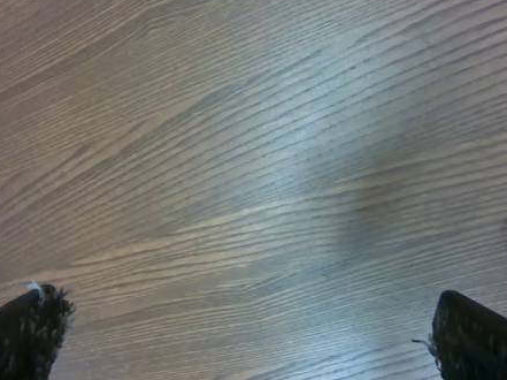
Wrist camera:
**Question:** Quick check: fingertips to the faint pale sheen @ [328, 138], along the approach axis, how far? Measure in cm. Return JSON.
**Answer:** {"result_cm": 25.4}

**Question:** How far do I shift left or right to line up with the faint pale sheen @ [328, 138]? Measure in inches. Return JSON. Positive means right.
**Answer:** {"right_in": 2.6}

